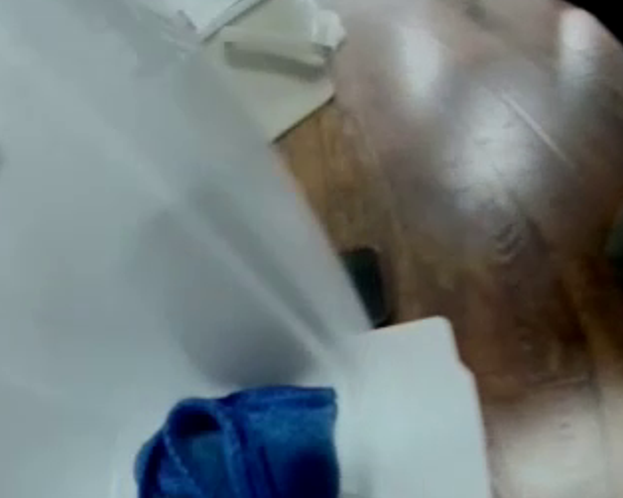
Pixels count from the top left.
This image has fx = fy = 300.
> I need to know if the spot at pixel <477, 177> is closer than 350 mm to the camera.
yep
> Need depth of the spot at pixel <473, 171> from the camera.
roughly 248 mm
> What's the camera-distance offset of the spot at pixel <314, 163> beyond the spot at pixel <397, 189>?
roughly 62 mm
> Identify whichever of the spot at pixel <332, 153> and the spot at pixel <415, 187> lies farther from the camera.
the spot at pixel <332, 153>
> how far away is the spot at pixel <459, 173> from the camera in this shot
roughly 251 mm
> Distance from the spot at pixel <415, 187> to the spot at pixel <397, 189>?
roughly 14 mm
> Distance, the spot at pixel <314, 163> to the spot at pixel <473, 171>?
roughly 145 mm
